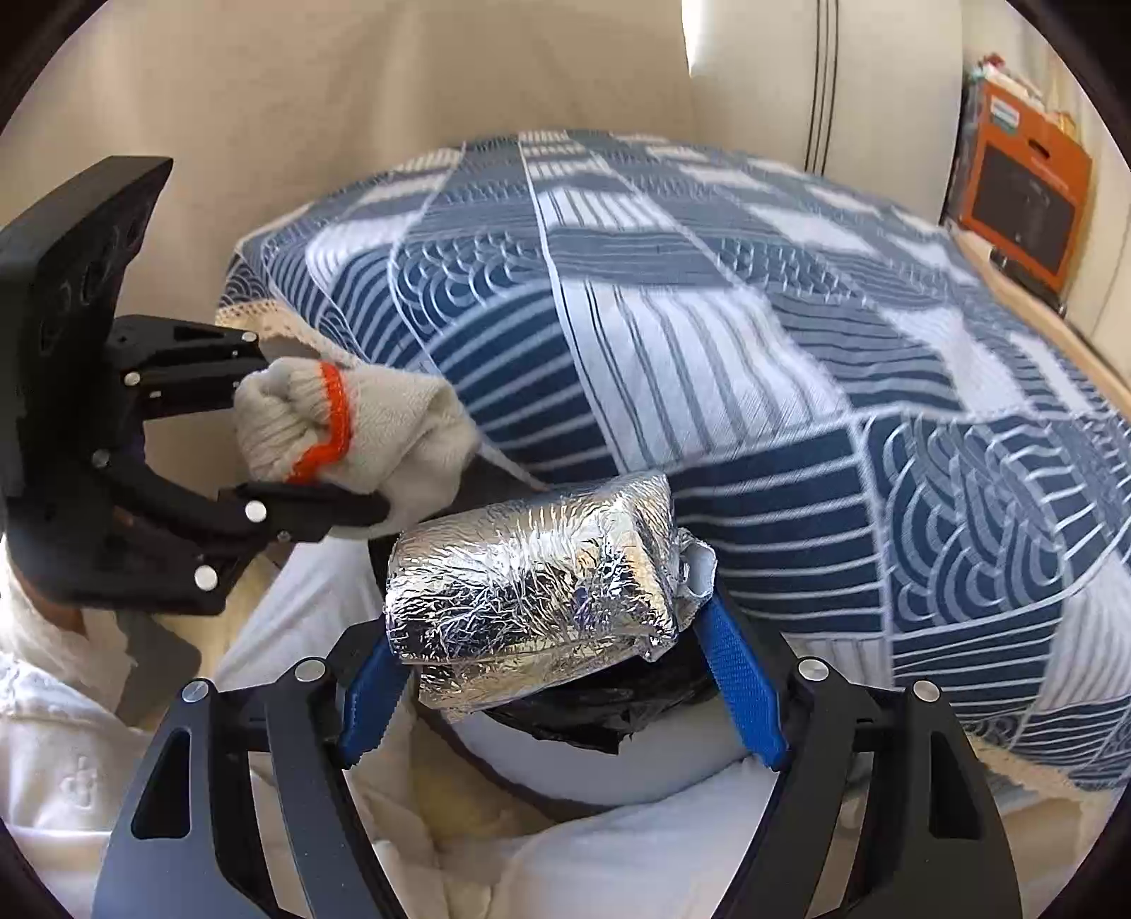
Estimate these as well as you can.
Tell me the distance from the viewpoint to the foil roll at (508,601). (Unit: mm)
It's 93 mm away.
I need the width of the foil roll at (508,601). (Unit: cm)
Probably around 4.6 cm.
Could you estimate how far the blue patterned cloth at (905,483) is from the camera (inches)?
The blue patterned cloth at (905,483) sits about 3.6 in away.
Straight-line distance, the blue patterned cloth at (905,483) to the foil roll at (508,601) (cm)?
roughly 10.9 cm
